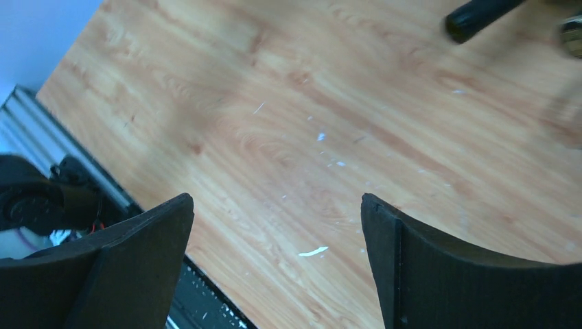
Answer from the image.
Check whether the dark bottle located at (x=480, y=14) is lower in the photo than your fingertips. No
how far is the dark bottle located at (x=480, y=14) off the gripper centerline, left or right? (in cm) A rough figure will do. Right 17 cm
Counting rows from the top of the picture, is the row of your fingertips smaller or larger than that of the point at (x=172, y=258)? Smaller
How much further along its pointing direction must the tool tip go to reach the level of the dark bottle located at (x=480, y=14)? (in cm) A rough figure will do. 18 cm
